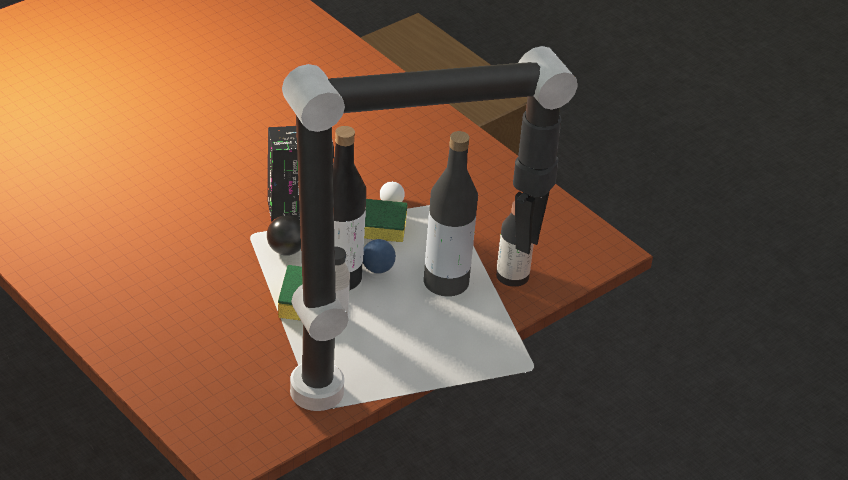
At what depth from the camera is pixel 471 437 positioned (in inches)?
163.03

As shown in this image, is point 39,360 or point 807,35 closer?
point 39,360

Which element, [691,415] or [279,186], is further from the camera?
[691,415]

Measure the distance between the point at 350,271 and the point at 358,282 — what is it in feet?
0.133

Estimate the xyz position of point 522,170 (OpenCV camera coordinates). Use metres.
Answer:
(0.145, -0.102, 2.780)

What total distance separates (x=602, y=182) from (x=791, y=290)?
579 mm

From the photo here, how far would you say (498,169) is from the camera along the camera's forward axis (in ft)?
11.014

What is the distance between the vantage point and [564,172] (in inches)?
191.76

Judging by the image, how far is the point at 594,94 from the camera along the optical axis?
5.138 metres

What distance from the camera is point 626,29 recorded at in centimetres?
538.6

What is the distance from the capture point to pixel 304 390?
9.391 ft

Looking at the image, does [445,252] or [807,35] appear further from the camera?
[807,35]

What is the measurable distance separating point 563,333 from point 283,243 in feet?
4.716

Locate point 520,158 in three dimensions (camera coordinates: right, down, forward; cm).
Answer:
(14.2, -12.0, 277.8)

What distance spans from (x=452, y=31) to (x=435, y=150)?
1985mm

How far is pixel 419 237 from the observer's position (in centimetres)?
320.2

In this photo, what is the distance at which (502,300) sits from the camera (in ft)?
10.157

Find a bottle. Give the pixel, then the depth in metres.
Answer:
[451, 224], 2.993 metres
